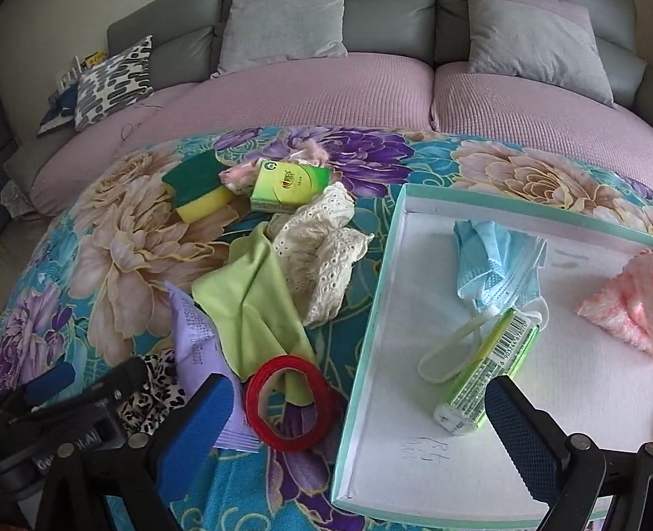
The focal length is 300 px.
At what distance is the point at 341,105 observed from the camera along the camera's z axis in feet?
1.446

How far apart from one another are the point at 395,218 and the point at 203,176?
20.8 centimetres

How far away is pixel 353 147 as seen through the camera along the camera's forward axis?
33.7cm

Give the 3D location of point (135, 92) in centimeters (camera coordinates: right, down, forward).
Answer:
(-75.5, -67.7, 86.1)

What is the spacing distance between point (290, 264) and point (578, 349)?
8.36 inches

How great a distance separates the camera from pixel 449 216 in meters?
0.239

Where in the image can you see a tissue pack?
[489, 374]

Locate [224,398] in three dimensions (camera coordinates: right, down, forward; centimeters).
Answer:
(-3.8, 4.8, 9.9)

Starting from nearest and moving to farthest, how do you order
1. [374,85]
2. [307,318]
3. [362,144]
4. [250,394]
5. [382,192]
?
1. [250,394]
2. [307,318]
3. [382,192]
4. [362,144]
5. [374,85]

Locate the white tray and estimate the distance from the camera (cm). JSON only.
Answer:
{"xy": [366, 359], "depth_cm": 15.9}

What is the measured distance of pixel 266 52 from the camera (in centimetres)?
67.3

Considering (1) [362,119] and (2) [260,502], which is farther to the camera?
(1) [362,119]

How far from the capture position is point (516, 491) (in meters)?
0.110

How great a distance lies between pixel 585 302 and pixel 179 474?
24.0 centimetres

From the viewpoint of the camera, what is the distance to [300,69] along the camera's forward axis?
596 mm

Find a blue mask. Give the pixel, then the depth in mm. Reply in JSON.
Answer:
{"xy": [494, 260], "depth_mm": 153}

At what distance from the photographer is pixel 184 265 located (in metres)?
0.257

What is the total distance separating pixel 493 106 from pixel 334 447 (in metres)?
0.534

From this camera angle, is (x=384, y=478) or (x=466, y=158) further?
(x=466, y=158)

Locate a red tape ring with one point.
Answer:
(290, 401)

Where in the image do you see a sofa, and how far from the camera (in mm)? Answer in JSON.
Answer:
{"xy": [401, 88], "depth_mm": 495}

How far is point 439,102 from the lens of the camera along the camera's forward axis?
48.5 cm
